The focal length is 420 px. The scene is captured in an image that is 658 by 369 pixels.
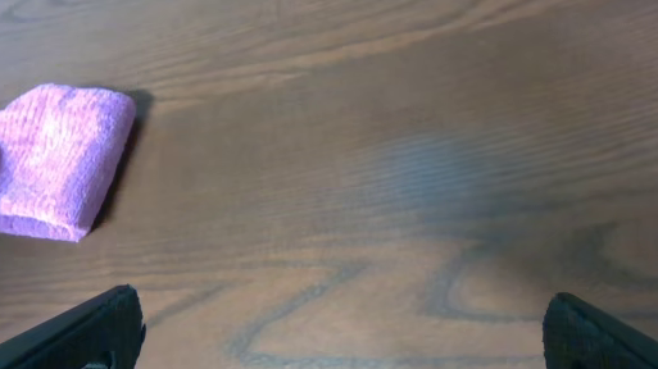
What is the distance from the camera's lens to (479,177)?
11.54 inches

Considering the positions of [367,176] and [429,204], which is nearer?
[429,204]

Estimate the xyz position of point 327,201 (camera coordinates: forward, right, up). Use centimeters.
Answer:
(32.1, -0.1, -1.3)

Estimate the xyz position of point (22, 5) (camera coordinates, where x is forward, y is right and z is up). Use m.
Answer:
(0.577, -0.428, 0.250)

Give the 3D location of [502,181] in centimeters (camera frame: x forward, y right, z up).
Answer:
(28.8, 12.1, 0.2)

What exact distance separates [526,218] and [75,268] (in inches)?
14.47

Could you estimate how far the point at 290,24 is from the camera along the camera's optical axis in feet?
1.343

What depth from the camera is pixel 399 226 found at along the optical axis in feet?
0.974

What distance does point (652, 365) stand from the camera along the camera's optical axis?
63mm

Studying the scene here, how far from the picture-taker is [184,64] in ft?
1.413

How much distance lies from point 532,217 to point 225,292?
22.5 centimetres

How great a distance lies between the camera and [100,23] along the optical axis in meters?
0.505

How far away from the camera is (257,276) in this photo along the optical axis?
1.029ft

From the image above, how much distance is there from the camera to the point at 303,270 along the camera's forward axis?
1.001 feet

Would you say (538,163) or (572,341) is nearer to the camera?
(572,341)

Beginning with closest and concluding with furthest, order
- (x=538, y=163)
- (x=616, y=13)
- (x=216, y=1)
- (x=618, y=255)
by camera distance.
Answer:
(x=618, y=255)
(x=538, y=163)
(x=616, y=13)
(x=216, y=1)

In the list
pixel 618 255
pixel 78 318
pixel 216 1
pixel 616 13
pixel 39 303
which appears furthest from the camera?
pixel 216 1

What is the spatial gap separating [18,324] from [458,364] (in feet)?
1.177

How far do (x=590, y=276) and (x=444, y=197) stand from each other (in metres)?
0.101

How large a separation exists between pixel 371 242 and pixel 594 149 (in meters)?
0.166

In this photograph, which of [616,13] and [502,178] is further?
[616,13]

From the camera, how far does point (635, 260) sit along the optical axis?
0.245 m

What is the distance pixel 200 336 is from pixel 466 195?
0.217 metres
